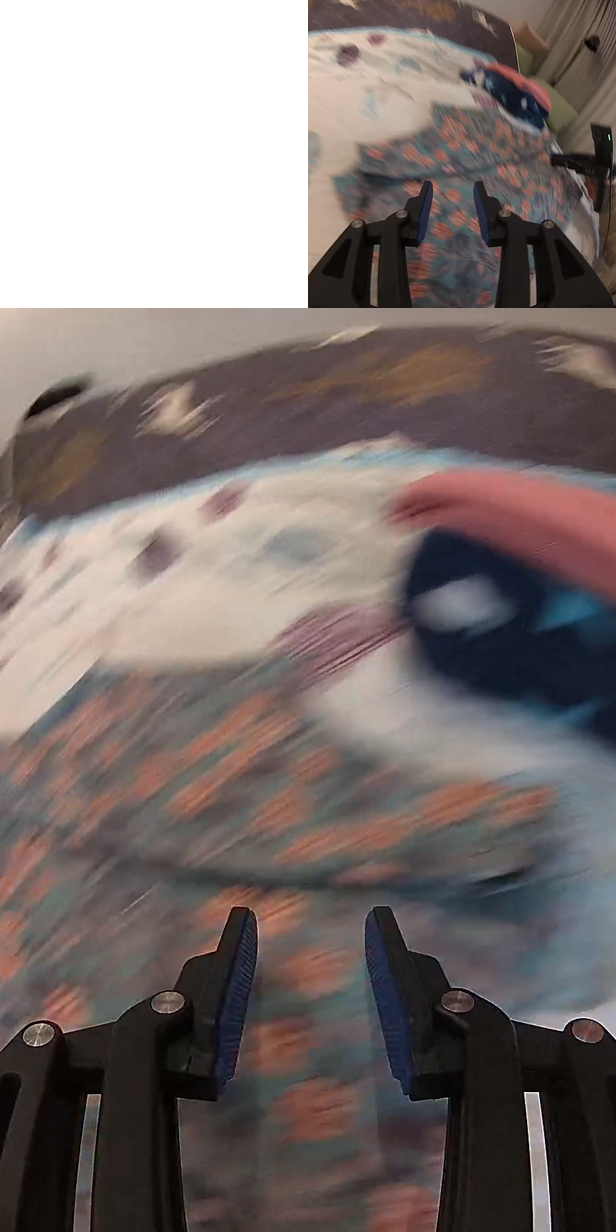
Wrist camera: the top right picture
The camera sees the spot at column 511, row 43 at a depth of 93.5 centimetres.
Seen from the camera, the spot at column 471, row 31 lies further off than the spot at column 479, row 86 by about 21.6 centimetres.
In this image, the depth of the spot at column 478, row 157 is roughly 24.2 centimetres.
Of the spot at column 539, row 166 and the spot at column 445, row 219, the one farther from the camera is the spot at column 539, row 166.
